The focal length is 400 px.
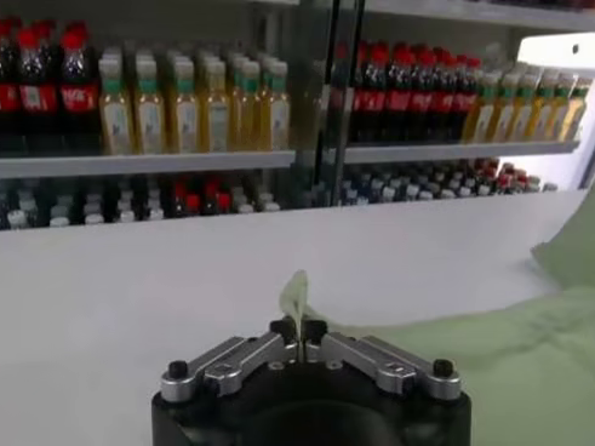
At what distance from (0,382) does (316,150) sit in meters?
0.756

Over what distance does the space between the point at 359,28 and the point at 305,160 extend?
29.8cm

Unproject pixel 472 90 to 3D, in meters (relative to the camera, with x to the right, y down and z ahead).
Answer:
(0.472, -0.359, 1.117)

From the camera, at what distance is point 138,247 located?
1.296 ft

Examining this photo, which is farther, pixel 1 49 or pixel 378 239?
pixel 1 49

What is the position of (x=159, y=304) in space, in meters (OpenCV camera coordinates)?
(-0.115, 0.068, 0.325)

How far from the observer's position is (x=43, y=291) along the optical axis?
1.054 feet

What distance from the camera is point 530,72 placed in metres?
1.252

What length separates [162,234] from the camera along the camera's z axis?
424 mm

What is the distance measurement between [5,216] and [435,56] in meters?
1.115

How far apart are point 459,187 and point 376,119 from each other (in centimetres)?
43.5

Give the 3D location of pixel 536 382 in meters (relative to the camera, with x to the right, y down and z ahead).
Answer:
(0.170, 0.114, 0.293)

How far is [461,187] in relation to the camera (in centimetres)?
130.1

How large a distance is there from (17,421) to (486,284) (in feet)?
1.321

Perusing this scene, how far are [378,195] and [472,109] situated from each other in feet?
1.163

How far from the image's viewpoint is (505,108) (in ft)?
3.864

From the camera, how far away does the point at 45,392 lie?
0.783 ft

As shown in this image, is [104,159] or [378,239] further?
[104,159]

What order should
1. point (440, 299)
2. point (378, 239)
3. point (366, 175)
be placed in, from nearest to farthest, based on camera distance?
point (440, 299) < point (378, 239) < point (366, 175)

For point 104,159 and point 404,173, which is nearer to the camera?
point 104,159

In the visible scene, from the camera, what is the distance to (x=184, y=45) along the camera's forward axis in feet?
3.449

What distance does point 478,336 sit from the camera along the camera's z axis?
1.072 feet

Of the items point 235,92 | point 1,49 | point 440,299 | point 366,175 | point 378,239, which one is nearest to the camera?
point 440,299
